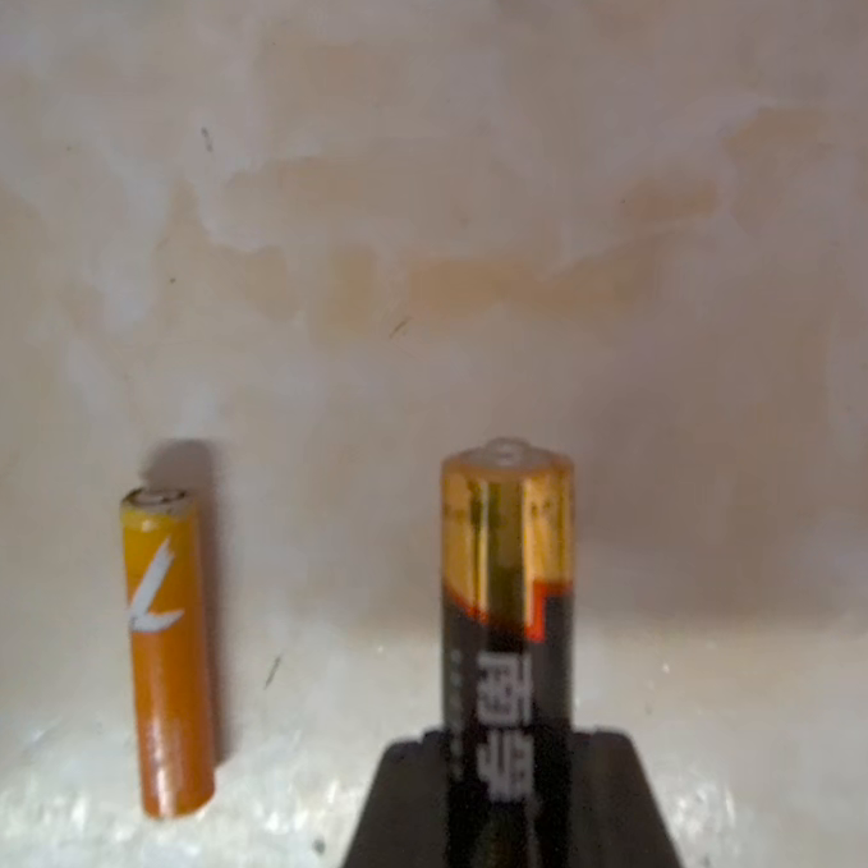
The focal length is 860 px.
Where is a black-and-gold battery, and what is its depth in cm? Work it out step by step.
Location: (504, 482)
Edge pixels: (444, 706), (570, 706)
Size in pixels = 570 − 444 = 126 px
Actual size ≈ 1.3 cm
Distance from the camera = focal length × actual size ÷ size in pixels = 860 × 1.3 ÷ 126 = 8.9 cm
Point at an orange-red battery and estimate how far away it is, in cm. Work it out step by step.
Location: (162, 519)
Edge pixels: (157, 489), (182, 814)
Size in pixels = √((182 − 157)² + (814 − 489)²) = 326 px
Actual size ≈ 4.5 cm
Distance from the camera = focal length × actual size ÷ size in pixels = 860 × 4.5 ÷ 326 = 11.9 cm
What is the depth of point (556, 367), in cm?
13.1
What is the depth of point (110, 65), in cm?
12.7
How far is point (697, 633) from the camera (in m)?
0.134
